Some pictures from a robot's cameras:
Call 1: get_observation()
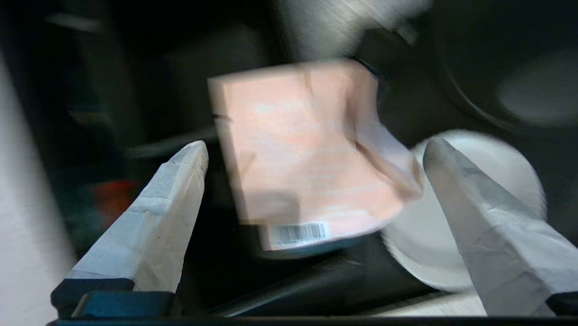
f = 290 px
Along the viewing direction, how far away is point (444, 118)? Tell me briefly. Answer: Its depth is about 20.0 centimetres.
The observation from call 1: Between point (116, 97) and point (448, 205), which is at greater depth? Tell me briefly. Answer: My answer is point (116, 97).
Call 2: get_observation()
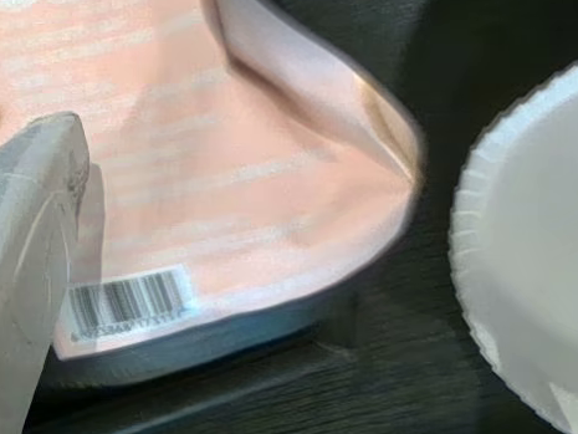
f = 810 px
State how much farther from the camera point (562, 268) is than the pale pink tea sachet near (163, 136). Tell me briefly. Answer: 6.5 centimetres, approximately.
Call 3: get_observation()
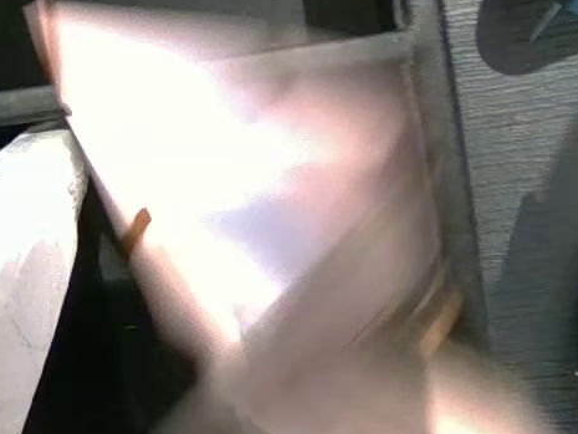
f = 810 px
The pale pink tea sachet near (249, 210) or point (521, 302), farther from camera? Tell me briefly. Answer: Point (521, 302), I'd say.
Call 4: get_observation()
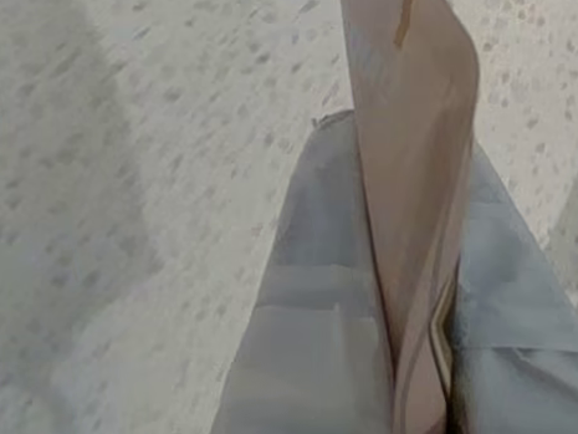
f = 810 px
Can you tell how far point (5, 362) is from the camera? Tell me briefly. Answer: Somewhere near 22.3 centimetres.
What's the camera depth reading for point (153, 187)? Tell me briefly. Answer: Depth: 21.6 centimetres.
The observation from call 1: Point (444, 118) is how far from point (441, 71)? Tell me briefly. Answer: ~3.1 centimetres
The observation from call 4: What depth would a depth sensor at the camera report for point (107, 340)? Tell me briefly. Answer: Looks like 22.9 centimetres.
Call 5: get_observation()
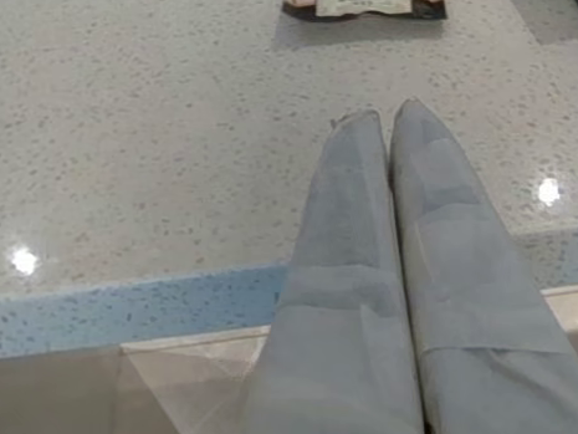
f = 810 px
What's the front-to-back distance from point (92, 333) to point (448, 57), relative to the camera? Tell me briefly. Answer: It's 6.7 centimetres deeper.
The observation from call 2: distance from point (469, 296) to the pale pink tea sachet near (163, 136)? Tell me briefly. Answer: About 9.9 centimetres apart.
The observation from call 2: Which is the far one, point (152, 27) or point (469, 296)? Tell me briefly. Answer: Point (469, 296) is the farther one.
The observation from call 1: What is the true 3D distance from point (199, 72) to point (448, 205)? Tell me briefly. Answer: My estimate is 16.3 centimetres.
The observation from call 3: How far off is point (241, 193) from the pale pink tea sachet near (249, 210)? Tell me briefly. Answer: Around 0.3 centimetres.
